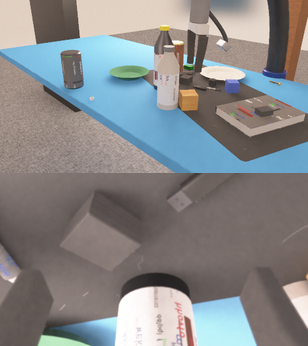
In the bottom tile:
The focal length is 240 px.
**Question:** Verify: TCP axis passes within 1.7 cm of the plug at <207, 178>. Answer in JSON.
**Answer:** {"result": false}

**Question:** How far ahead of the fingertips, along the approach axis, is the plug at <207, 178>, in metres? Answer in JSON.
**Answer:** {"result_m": 0.058}

